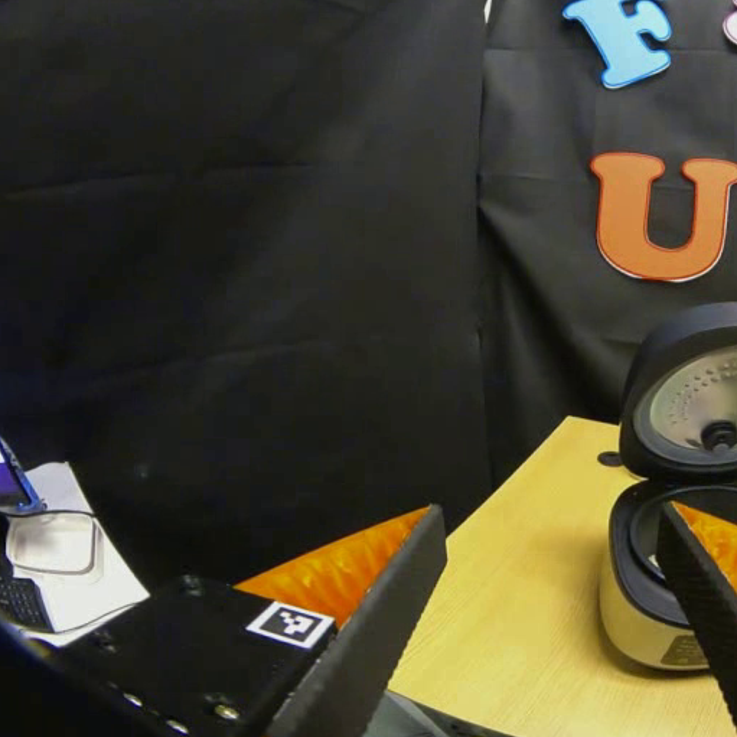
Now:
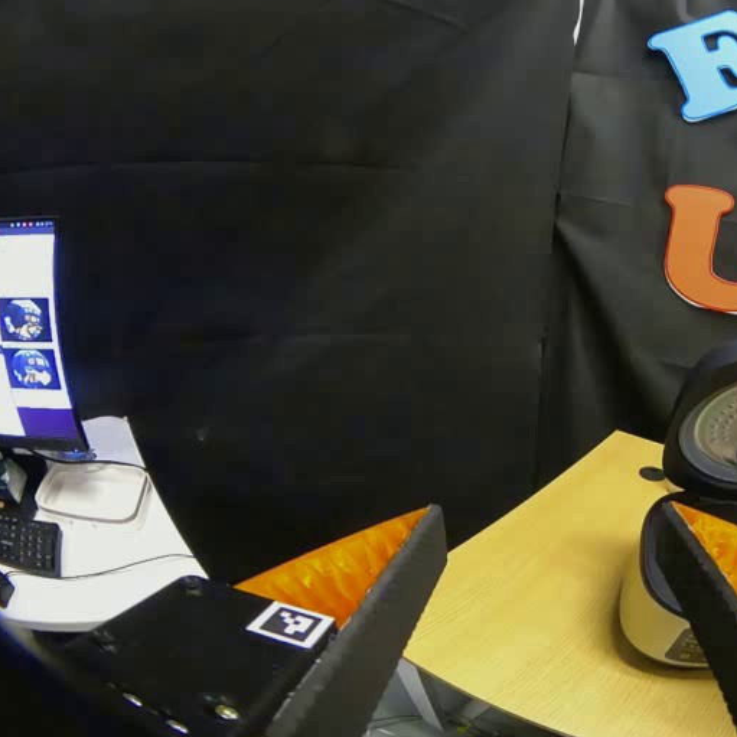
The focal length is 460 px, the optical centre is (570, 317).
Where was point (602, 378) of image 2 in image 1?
[545, 363]
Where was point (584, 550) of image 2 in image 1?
[552, 551]
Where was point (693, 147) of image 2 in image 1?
[616, 115]
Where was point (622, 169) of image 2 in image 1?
[544, 143]
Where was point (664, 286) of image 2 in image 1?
[598, 259]
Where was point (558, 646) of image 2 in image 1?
[547, 659]
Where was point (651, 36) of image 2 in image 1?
[566, 6]
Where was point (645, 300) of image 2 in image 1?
[580, 276]
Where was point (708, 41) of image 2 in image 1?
[626, 6]
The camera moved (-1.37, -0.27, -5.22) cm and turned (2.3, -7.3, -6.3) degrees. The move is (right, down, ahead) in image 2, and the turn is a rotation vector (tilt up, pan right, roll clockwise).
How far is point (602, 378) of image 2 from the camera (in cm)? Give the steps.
In image 1: (545, 363)
Lens distortion: too large to triangulate
Estimated depth ≈ 111.4 cm
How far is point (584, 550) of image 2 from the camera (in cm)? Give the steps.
In image 1: (552, 551)
Lens distortion: too large to triangulate
Estimated depth ≈ 58.6 cm
